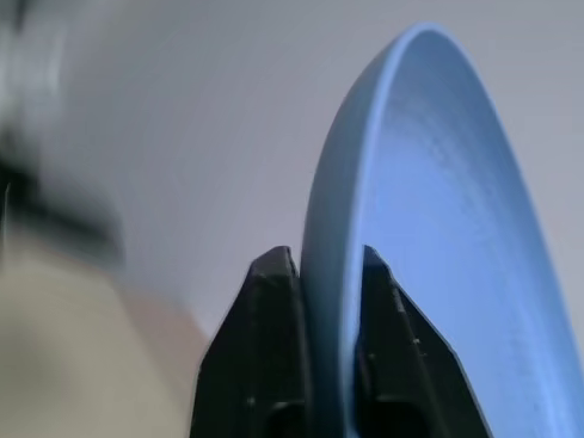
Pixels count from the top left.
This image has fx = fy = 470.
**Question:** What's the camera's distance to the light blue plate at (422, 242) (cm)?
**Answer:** around 16.0 centimetres

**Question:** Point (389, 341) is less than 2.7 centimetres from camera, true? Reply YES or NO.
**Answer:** NO

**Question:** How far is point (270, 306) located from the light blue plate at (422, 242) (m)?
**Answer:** around 0.103 metres

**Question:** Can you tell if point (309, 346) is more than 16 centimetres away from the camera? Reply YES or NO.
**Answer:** NO

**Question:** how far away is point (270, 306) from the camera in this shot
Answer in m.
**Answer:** around 0.069 metres

